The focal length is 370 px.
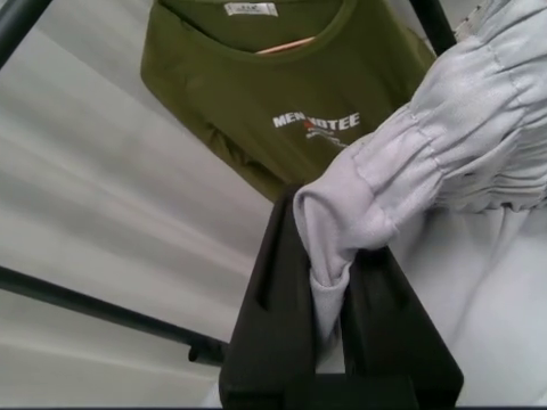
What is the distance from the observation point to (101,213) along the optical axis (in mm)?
989

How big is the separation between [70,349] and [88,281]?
0.198 metres

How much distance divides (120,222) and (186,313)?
1.264 feet

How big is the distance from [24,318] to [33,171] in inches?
14.95

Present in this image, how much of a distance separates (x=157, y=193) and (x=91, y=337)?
1.483 ft

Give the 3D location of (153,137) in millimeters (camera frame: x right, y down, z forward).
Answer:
(-333, -188, 1031)

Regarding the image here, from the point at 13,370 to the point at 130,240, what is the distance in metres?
0.429

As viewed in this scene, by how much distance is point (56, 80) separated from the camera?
0.870 m

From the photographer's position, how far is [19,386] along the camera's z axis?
0.964 meters

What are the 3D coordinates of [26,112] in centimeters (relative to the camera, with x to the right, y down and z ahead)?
(-56.1, -21.2, 84.6)

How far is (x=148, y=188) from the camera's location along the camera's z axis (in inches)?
41.15

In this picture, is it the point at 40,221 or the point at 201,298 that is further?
the point at 201,298

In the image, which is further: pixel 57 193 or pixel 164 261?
pixel 164 261

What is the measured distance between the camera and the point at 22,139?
85.0cm

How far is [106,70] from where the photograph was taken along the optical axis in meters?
0.931

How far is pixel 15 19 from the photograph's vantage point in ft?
0.891

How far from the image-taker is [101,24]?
0.903 metres

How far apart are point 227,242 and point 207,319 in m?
0.280

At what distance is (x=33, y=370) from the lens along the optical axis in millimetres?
981

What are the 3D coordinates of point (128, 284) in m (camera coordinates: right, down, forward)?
(-0.422, 0.230, 1.078)

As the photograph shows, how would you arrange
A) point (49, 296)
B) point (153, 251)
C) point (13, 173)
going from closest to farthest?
1. point (49, 296)
2. point (13, 173)
3. point (153, 251)

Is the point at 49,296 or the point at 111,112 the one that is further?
the point at 111,112

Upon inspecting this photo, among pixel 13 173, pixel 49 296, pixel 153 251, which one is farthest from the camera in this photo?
pixel 153 251
